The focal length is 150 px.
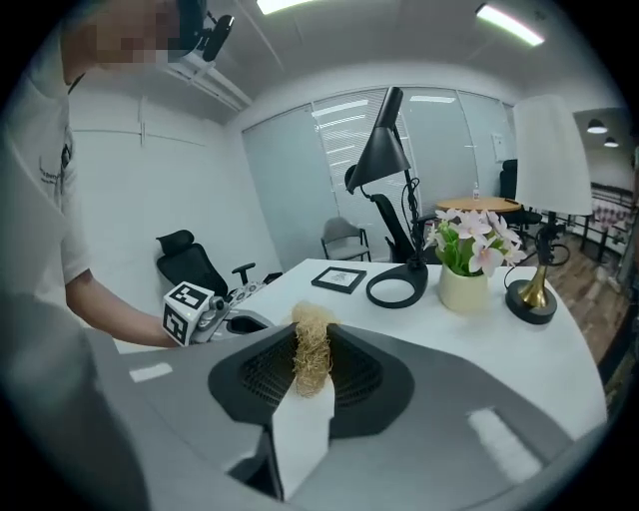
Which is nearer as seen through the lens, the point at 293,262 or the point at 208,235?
the point at 208,235

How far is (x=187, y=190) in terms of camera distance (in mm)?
1207

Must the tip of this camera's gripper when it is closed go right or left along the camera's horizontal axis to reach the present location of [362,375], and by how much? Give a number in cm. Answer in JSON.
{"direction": "right", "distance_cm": 2.9}

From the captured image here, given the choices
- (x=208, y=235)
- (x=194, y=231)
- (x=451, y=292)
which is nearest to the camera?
(x=451, y=292)

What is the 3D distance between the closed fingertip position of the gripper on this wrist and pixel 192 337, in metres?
0.193

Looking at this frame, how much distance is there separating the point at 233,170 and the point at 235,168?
6.7 cm

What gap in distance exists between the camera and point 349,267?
54.4cm

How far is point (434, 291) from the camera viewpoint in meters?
0.305

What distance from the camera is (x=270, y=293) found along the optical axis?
1.652 feet

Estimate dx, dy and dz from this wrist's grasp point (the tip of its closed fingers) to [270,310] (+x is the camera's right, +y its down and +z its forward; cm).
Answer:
(-13.0, 12.1, 30.4)

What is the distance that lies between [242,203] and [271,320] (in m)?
1.996

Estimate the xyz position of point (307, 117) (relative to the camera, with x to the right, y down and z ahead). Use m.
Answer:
(-0.134, -1.730, 1.576)

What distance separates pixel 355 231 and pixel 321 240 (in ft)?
1.463

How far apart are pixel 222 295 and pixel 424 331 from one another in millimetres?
1439

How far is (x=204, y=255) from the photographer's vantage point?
120.0 centimetres

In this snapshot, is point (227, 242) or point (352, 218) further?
point (352, 218)

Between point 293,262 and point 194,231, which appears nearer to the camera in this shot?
point 194,231

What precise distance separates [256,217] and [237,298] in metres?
1.353

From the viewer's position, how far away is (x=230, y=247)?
5.488 ft

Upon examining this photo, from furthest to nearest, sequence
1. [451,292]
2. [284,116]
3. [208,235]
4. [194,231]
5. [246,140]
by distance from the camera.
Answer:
[246,140] → [284,116] → [208,235] → [194,231] → [451,292]

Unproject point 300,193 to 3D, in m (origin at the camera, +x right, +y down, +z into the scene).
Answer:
(-0.235, -0.781, 1.958)

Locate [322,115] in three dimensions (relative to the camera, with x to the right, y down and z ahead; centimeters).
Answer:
(7.1, -173.1, 154.3)

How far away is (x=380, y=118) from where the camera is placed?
0.261m

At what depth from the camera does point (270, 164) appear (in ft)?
6.178

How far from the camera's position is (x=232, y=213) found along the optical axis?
175.3 centimetres

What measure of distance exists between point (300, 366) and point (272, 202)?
7.310 ft

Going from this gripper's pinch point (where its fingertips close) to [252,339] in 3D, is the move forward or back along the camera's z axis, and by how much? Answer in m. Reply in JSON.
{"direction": "back", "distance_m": 0.034}
